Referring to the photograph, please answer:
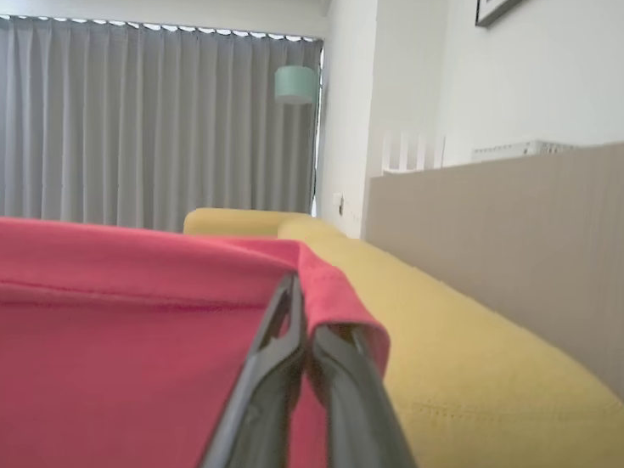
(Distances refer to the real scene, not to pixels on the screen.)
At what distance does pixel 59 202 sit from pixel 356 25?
277.4cm

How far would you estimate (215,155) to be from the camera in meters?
3.509

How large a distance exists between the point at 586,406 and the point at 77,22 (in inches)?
160.01

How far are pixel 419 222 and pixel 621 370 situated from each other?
65.8cm

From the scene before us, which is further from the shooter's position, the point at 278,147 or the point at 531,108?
the point at 278,147

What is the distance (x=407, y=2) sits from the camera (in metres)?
1.623

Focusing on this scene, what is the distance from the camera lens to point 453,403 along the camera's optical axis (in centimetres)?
34.0

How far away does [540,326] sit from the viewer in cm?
57.3

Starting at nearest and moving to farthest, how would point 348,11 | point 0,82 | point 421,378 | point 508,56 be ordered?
point 421,378 < point 508,56 < point 348,11 < point 0,82

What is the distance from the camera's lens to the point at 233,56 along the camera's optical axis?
3472 millimetres

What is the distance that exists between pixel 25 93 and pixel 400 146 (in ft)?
10.579

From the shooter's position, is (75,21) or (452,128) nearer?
(452,128)

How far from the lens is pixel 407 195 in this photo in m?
1.175

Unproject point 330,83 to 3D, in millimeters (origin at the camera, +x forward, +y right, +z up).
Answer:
(2920, 127, 1031)

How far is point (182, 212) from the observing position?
350.4 centimetres

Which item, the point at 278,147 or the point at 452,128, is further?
the point at 278,147

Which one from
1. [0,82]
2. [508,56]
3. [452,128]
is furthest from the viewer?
[0,82]

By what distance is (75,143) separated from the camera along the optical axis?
3380 millimetres

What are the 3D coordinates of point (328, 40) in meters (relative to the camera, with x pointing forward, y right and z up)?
(3.287, 0.123, 1.492)

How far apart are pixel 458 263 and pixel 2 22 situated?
4048mm

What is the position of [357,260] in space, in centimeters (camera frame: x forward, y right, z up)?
(89.0, 9.7, -5.7)

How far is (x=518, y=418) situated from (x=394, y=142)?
1.406 metres

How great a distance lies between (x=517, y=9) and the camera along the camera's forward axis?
1.147m
